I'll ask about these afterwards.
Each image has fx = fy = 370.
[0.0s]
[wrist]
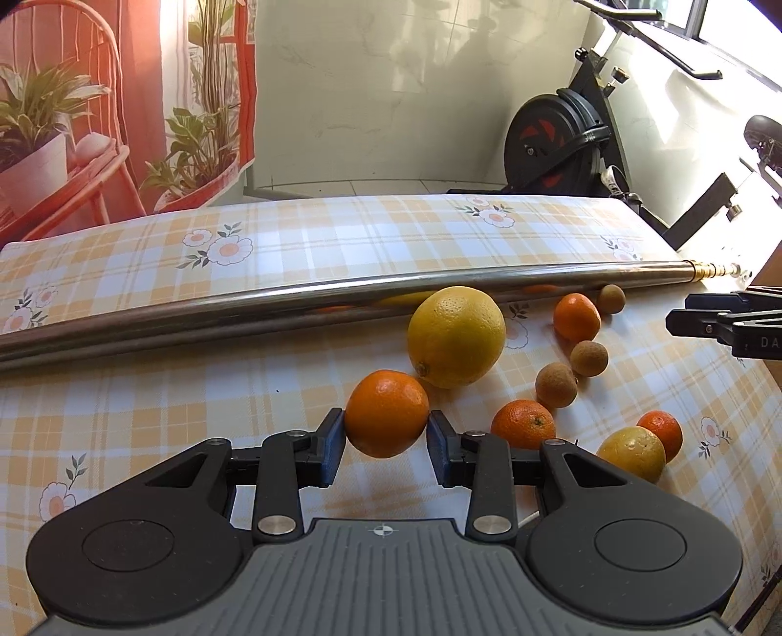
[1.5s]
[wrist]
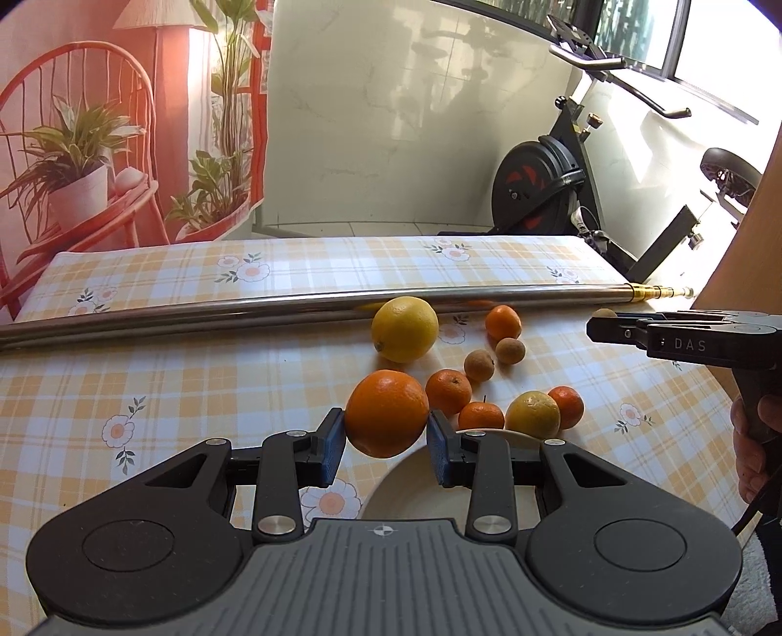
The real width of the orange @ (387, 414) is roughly 3.2 cm.
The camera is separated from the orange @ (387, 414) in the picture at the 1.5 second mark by 13.7 cm.
